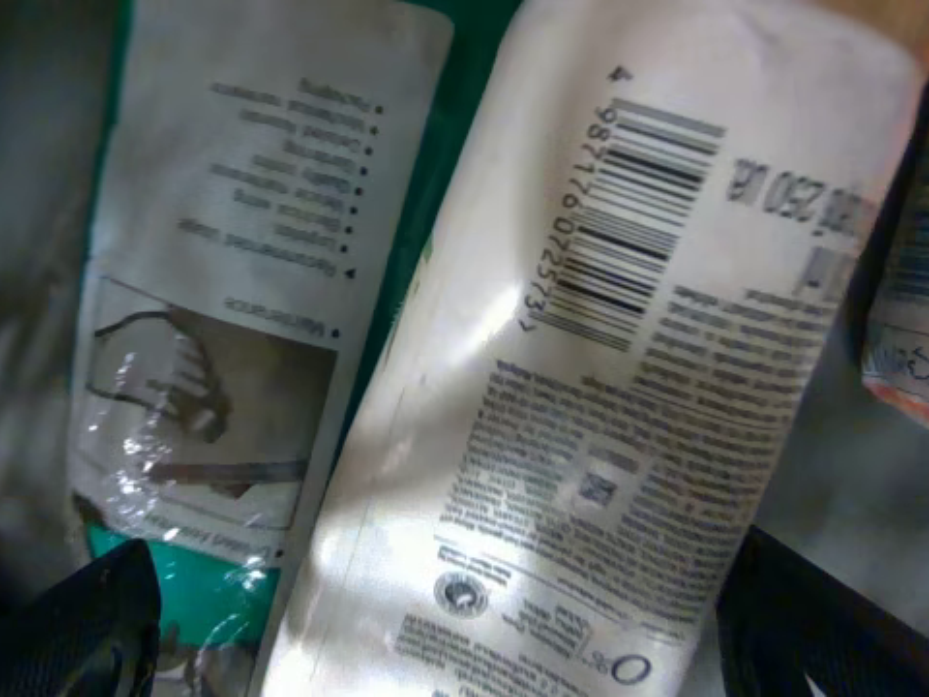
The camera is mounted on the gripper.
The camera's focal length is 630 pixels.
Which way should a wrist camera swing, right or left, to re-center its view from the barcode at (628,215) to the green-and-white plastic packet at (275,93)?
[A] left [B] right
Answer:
A
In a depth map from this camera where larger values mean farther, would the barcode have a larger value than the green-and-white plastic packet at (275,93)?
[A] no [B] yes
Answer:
A
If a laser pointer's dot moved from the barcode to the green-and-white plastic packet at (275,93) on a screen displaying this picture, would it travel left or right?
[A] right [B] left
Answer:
B
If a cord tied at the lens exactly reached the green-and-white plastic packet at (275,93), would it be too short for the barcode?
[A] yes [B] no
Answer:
B
